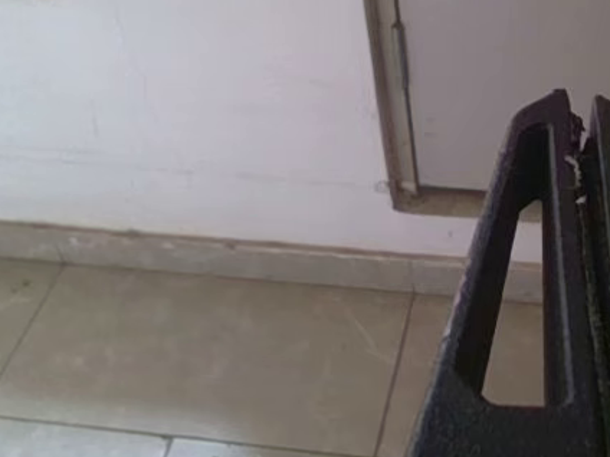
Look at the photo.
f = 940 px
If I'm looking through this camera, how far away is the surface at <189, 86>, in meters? 1.324 meters
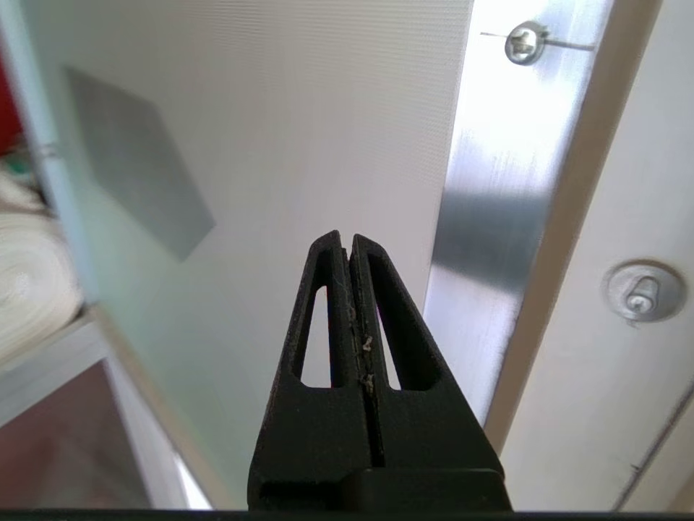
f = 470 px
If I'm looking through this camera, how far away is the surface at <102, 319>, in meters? 0.650 meters
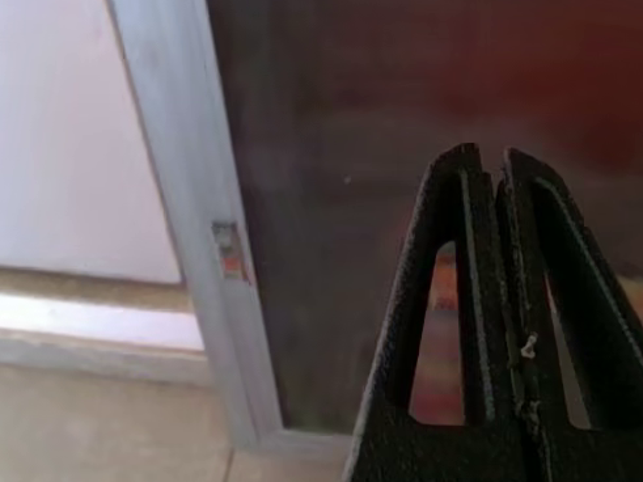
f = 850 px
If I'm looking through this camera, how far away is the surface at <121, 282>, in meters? 1.311 meters
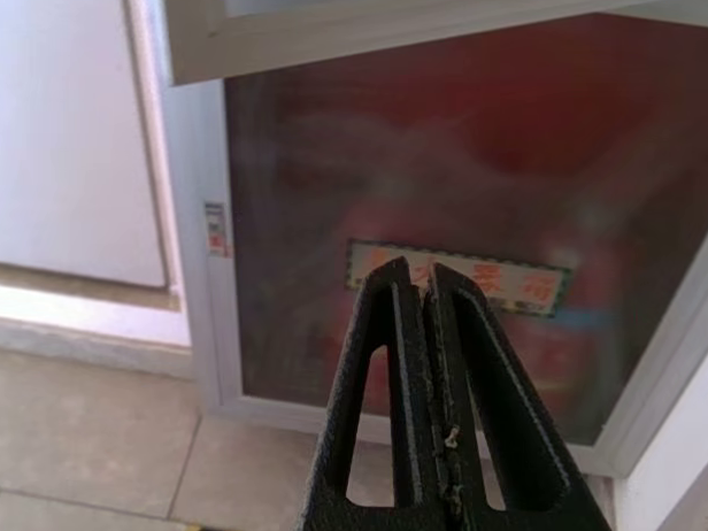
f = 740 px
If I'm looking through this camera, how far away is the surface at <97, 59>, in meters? 1.071 meters
